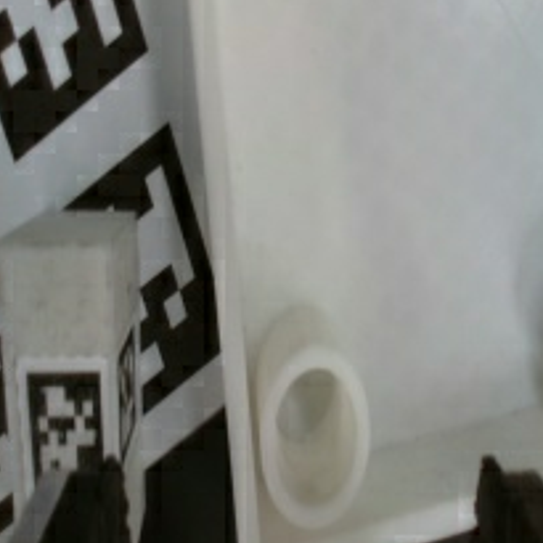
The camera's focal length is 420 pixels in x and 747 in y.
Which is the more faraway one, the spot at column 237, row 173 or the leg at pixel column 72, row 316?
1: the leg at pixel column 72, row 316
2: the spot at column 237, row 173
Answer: 2
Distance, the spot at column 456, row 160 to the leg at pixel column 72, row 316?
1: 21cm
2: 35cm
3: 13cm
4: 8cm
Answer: 3
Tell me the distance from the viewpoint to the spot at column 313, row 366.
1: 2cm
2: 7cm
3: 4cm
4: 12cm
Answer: 4
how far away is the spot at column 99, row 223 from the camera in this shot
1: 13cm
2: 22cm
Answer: 1
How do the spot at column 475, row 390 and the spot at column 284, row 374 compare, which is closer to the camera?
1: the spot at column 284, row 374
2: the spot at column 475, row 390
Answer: 1
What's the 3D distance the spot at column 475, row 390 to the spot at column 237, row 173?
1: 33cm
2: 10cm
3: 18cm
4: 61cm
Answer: 2
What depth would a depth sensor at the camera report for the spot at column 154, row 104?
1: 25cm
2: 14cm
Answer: 2
